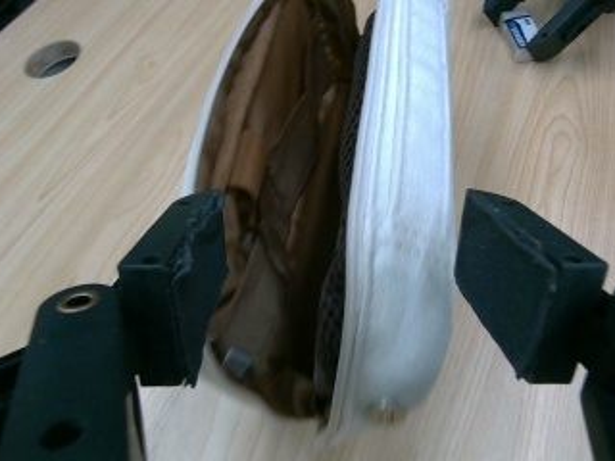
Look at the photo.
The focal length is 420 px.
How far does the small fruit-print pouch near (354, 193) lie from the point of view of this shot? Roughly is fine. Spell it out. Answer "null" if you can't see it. null
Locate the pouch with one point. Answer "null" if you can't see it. (393, 193)
